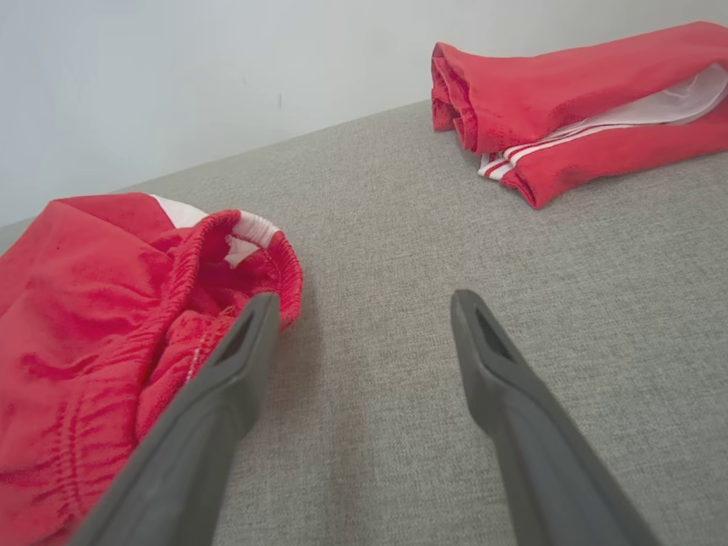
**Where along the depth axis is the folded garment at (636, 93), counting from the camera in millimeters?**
215 millimeters

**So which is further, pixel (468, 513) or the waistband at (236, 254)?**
the waistband at (236, 254)

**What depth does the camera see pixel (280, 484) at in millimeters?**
147 millimeters

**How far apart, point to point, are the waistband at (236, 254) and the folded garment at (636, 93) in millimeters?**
215 millimeters

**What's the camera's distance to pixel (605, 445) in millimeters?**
128 millimeters

